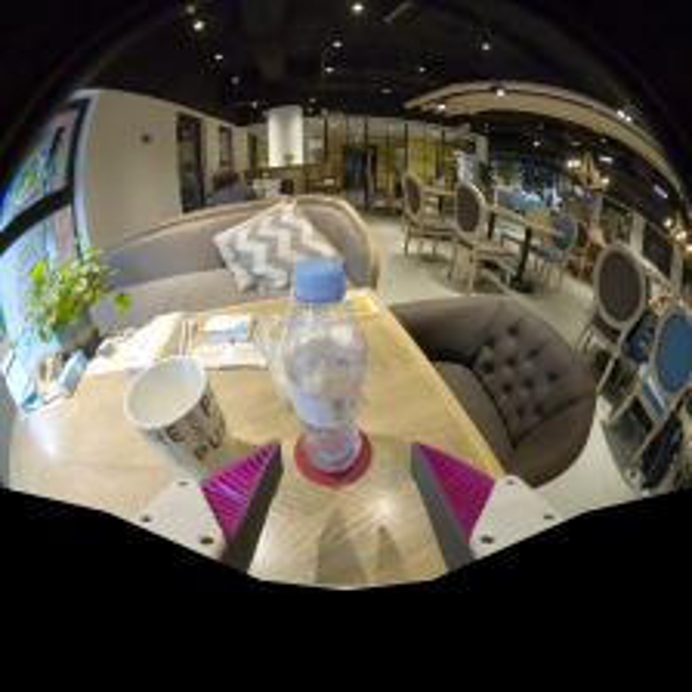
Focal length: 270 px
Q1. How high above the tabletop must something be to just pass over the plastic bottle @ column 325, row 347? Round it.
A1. About 9 inches

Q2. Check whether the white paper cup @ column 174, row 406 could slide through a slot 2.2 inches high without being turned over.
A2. No

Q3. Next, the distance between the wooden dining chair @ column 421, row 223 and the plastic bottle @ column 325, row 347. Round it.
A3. About 108 inches

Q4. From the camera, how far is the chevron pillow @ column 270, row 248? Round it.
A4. About 43 inches

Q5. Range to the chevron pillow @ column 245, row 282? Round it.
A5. About 44 inches

